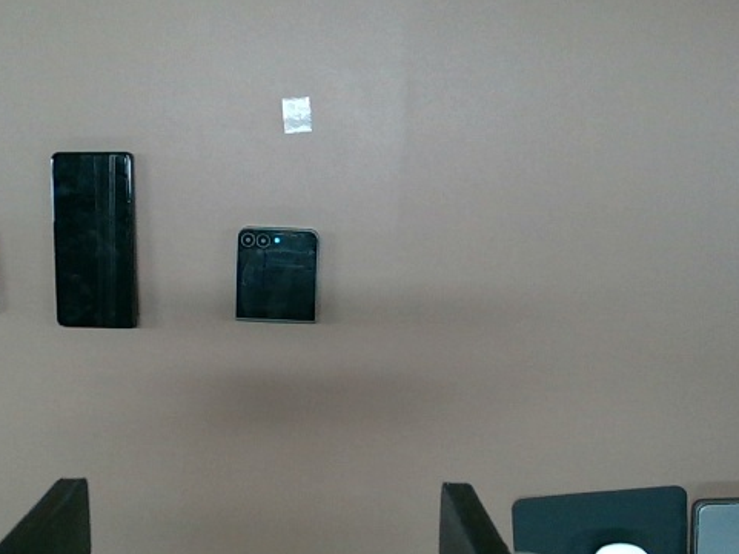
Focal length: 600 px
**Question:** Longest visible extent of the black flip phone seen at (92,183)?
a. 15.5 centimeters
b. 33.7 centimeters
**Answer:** a

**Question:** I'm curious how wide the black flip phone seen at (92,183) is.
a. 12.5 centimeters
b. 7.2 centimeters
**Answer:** b

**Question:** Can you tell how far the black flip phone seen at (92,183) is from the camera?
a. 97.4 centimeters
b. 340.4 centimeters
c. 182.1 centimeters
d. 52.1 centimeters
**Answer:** d

